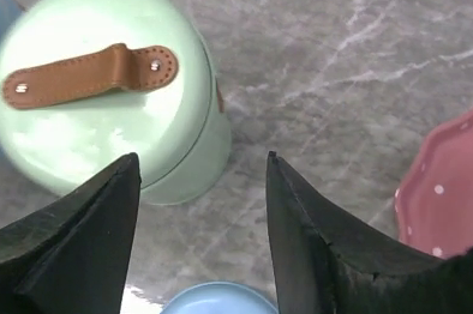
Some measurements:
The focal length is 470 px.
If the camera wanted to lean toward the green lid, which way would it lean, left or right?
left
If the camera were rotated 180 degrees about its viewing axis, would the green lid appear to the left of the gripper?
no
